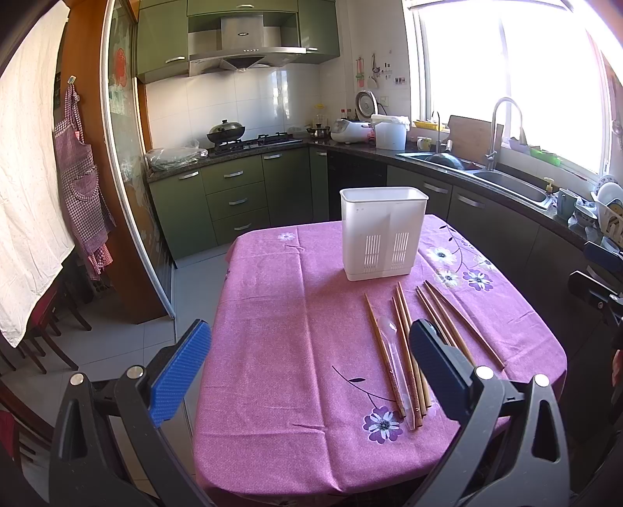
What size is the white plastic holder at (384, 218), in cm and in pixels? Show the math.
Physical size: about 16.3 cm
Edges: (384, 187), (387, 276)
Apparent size = sqrt((387 - 384)^2 + (276 - 187)^2) = 89 px
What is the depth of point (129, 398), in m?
0.050
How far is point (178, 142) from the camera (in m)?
1.743
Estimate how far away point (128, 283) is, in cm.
110.4
